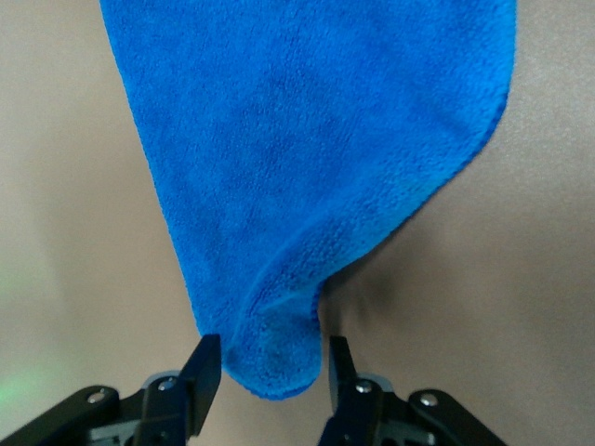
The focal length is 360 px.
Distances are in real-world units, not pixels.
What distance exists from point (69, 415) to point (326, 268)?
0.308ft

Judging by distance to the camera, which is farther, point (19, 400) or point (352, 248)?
point (19, 400)

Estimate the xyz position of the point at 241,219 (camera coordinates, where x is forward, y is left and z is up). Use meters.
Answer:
(0.178, 0.029, 0.002)

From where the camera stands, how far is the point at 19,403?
337 millimetres

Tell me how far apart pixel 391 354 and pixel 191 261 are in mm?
108

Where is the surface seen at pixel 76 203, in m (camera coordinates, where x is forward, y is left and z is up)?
(0.255, 0.160, 0.015)

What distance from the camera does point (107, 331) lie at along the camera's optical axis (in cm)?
25.5

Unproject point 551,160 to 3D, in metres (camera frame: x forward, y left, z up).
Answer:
(0.120, -0.085, 0.022)

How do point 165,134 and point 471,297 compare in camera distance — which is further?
point 165,134

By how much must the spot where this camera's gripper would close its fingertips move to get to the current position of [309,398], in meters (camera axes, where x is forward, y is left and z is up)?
(0.014, -0.015, -0.027)

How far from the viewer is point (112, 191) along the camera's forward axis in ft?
0.768

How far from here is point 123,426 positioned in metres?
0.103

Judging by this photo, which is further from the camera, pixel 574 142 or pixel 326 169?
pixel 326 169

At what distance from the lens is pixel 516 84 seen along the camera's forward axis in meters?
0.122

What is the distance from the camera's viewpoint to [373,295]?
6.16 inches

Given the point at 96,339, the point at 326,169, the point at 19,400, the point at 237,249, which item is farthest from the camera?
the point at 19,400

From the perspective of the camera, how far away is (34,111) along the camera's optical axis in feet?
0.876

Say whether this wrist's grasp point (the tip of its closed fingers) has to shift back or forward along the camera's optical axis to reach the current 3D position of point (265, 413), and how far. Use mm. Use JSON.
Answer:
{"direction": "forward", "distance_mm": 29}

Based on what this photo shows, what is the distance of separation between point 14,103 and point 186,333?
23.2 cm

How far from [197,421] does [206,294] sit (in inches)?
2.70

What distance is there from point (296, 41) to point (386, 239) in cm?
9.5

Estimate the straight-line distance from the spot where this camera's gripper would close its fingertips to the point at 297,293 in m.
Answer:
0.036

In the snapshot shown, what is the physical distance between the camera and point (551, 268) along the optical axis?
124 mm

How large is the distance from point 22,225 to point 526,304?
0.356 metres

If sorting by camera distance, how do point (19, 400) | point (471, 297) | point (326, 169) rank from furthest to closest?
point (19, 400)
point (326, 169)
point (471, 297)

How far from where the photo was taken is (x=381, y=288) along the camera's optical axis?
15.4 centimetres

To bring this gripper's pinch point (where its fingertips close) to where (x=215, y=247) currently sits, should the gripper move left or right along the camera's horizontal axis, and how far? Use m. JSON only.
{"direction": "left", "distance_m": 0.032}
